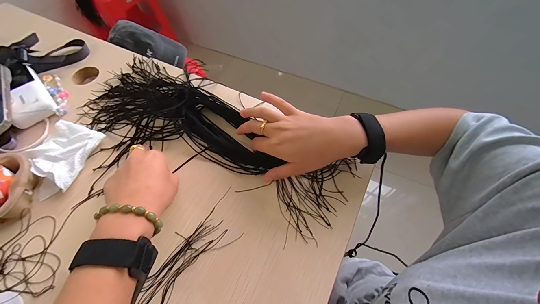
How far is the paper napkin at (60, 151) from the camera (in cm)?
38.4
